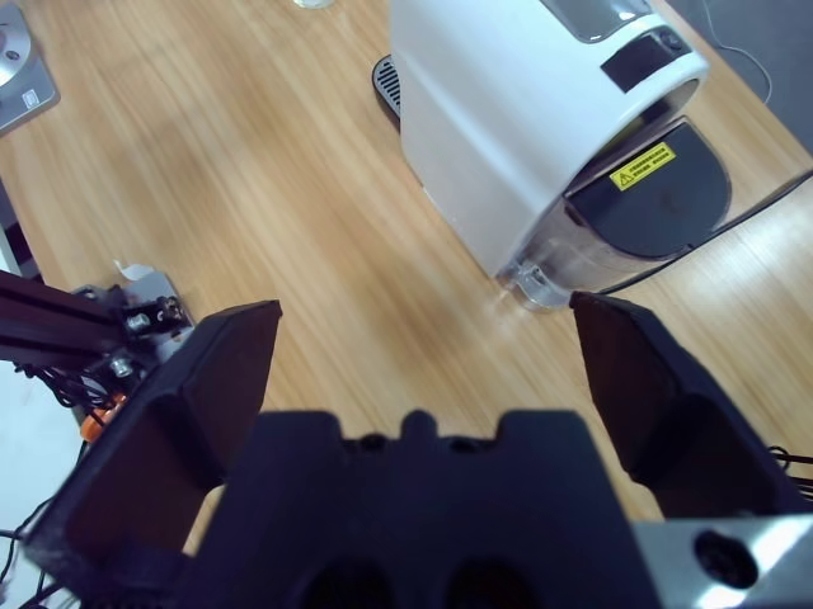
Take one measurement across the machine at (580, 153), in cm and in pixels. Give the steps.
True size ≈ 26.0 cm
Opposite edges: (404, 153), (714, 153)
Size in the image = 714 - 404 = 310 px
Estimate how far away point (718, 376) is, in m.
0.38
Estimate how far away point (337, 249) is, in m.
0.39
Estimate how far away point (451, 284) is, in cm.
38.6
